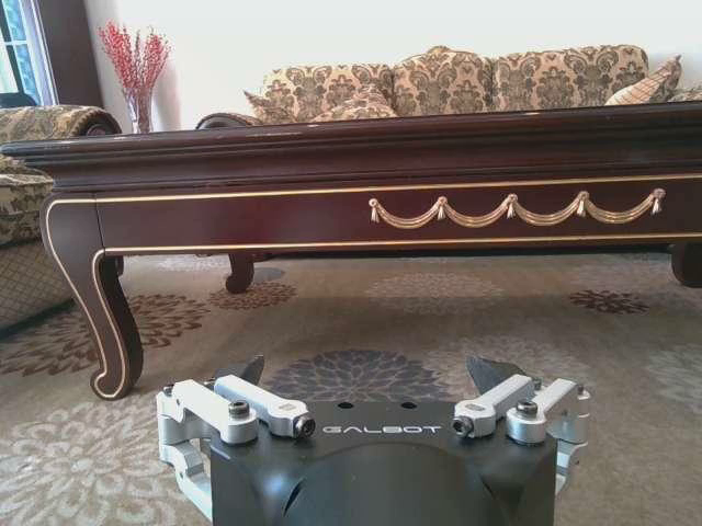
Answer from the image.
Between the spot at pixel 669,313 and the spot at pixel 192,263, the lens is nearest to the spot at pixel 669,313.
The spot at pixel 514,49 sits two hundred forty-seven centimetres from the camera.
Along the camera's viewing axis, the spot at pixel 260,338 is one hundred fourteen centimetres out.
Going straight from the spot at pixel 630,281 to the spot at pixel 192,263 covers one hundred seventy-eight centimetres.
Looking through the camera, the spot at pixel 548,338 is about one hundred five centimetres away.
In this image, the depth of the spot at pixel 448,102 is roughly two hundred twenty-nine centimetres.
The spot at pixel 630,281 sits one hundred forty-five centimetres from the camera.
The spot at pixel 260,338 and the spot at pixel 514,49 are two hundred thirty-one centimetres apart.
